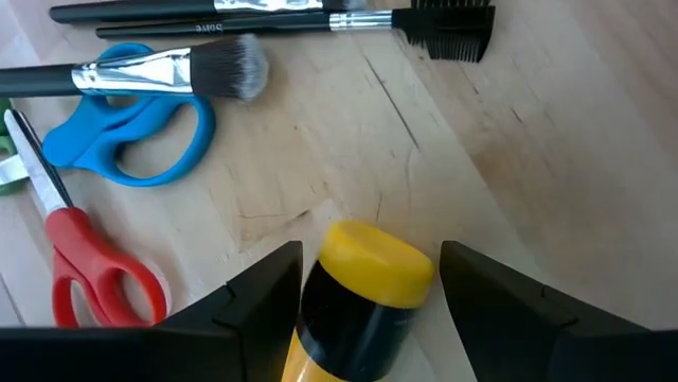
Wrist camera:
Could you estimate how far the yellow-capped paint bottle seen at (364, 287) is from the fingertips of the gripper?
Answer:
2 centimeters from the fingertips.
